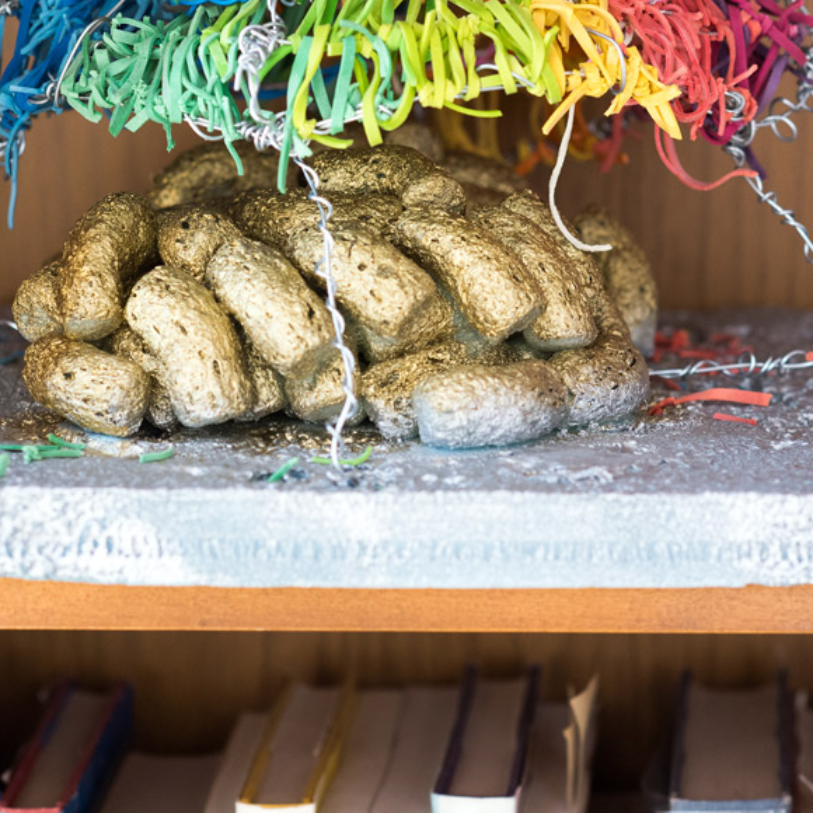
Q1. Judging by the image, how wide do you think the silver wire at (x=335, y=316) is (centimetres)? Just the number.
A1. 0.3

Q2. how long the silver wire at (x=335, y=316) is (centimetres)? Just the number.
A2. 8.3

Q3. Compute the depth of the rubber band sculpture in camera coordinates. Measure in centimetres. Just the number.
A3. 58.8

